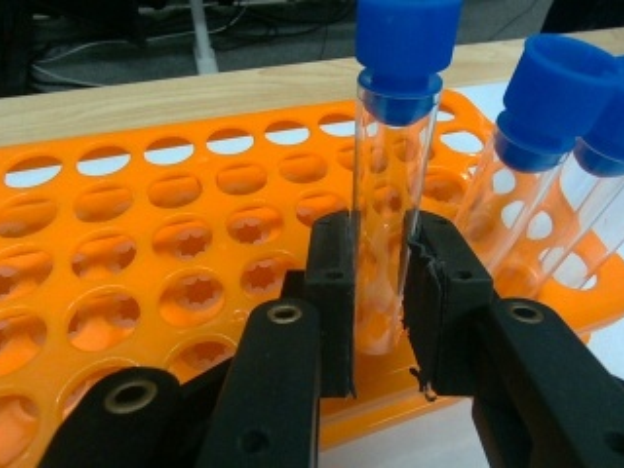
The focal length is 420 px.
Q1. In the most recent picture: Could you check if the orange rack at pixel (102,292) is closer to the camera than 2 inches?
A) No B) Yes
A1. A)

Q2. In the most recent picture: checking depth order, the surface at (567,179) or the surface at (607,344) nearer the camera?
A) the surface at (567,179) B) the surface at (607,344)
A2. A)

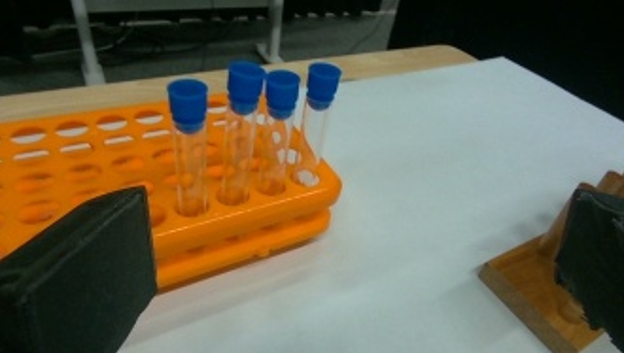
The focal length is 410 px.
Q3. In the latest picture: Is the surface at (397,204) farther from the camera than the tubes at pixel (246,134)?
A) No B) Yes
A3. B)

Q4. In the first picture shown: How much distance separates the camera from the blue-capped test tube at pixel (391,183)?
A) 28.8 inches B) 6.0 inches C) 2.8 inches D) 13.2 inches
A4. C)

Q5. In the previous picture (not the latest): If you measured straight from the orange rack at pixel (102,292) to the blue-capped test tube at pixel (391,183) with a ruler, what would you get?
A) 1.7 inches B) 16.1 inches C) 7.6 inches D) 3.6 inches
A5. D)

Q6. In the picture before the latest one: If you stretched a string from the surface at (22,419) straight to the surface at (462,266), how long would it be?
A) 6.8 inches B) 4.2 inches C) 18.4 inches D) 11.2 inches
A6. B)

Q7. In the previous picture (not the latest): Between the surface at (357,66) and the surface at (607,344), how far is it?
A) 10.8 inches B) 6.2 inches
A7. A)

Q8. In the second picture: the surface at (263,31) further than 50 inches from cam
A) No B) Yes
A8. B)

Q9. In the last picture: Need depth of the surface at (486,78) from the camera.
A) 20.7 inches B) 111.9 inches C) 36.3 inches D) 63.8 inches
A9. A)

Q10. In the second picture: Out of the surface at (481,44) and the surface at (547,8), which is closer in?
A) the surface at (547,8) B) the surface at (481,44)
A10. A)

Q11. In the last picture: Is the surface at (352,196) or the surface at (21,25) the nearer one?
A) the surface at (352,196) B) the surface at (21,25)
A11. A)

